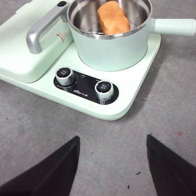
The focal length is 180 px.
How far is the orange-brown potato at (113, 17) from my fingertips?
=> 26.9 centimetres.
